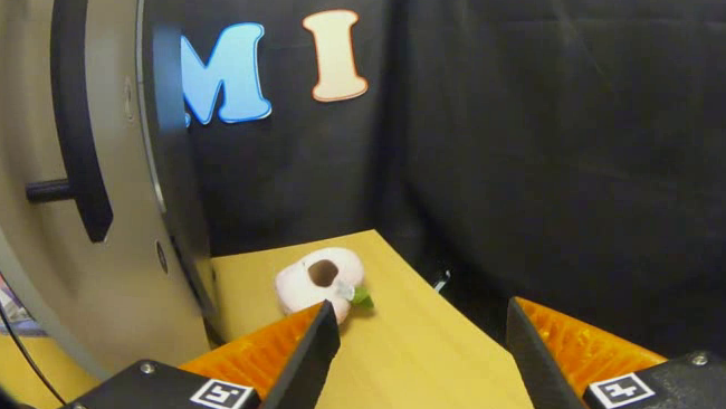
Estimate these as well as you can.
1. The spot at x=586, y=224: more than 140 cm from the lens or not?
no
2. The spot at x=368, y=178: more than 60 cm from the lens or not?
yes
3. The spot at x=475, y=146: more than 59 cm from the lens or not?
yes
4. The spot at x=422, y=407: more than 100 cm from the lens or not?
no
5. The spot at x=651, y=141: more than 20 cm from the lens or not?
yes
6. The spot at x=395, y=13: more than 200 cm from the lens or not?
no
